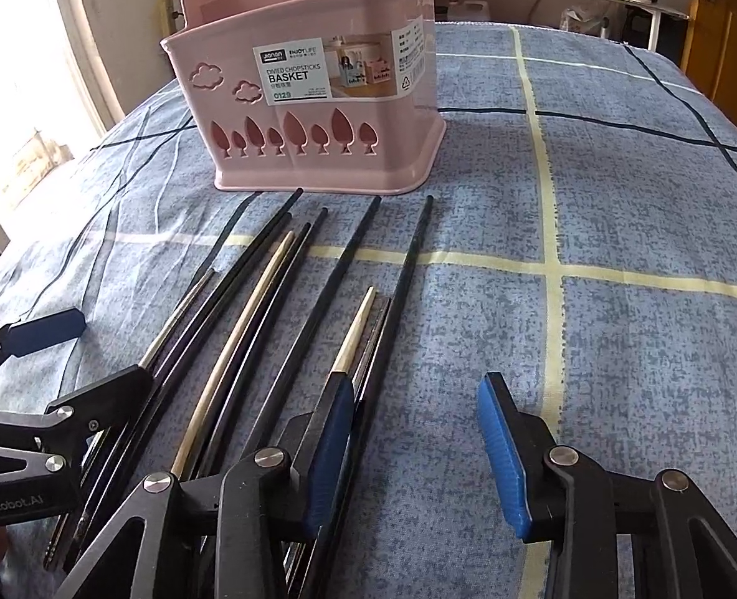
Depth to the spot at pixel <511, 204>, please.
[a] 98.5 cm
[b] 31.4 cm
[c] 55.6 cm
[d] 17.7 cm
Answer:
d
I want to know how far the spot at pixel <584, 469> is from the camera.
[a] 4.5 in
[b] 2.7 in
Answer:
b
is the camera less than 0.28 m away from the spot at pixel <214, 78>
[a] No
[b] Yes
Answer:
b
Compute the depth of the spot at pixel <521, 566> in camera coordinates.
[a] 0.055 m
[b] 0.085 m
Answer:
b
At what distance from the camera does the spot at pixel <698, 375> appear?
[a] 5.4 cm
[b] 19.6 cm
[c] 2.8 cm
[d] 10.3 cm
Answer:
d
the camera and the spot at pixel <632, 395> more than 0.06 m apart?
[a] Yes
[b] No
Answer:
a
